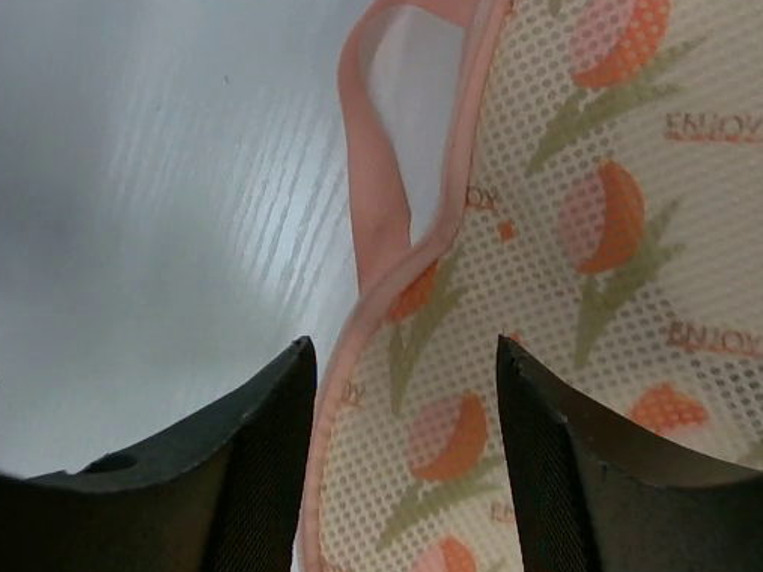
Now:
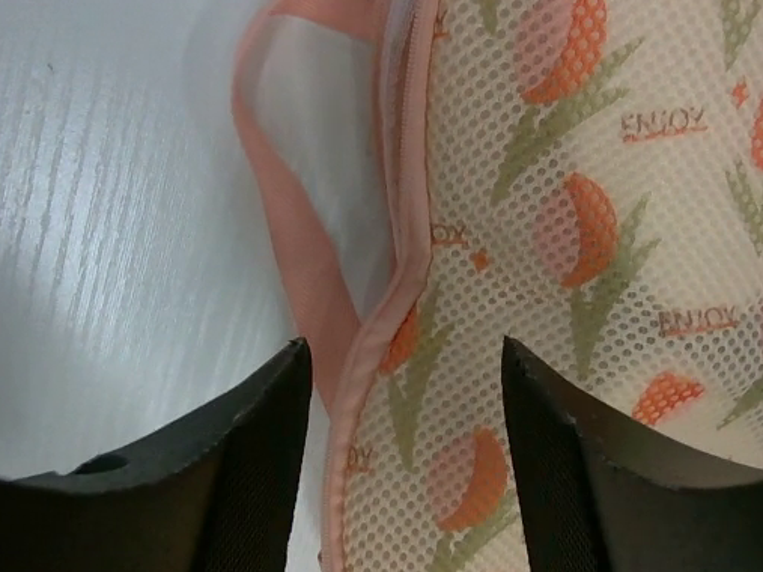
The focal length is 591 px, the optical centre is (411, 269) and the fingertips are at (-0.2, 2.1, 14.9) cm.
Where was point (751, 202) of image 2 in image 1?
out of view
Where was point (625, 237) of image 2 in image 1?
[650, 234]
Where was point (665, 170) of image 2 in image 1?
[707, 176]
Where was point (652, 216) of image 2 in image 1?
[683, 219]
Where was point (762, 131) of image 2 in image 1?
out of view
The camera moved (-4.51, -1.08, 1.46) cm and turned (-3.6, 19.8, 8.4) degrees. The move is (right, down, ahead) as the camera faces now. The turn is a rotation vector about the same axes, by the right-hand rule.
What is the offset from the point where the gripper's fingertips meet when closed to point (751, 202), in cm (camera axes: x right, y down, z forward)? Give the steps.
Same point in image 1: out of view, so can't triangulate
Depth by eye: about 14.9 cm
Right of the camera = (x - centre x) * depth / focal length = (751 - 411) * 14.9 / 591 = 8.6 cm
Down from the camera = (y - centre y) * depth / focal length = (202 - 269) * 14.9 / 591 = -1.7 cm
Offset = (right, down, depth) - fingertips = (8.6, -1.7, 14.9) - (-0.2, 2.1, 14.9) = (8.8, -3.8, 0.0) cm
Between the fingers? no
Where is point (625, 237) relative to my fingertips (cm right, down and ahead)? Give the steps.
Same point in image 1: (650, 234)
Lens distortion: small
With the camera's turn undone = (650, 234) rotated by (3.6, -19.8, -8.4) degrees = (426, 182)
Shift in x = 426 - 625 = -199 px
Pixels from centre = 426 - 411 = 15 px
Depth = (focal length * move right - pixels from centre * move ahead) / shift = (591 * (-4.51) - 15 * 1.46) / (-199) = (-2665.41 - 21.9) / (-199) = -2687.31 / (-199) = 13.5 cm
Right of the camera = (x - centre x) * depth / focal length = (625 - 411) * 13.5 / 591 = 4.9 cm
Down from the camera = (y - centre y) * depth / focal length = (237 - 269) * 13.5 / 591 = -0.7 cm
Offset = (right, down, depth) - fingertips = (4.9, -0.7, 13.5) - (-0.2, 2.1, 14.9) = (5.1, -2.8, -1.4) cm
Between the fingers? no
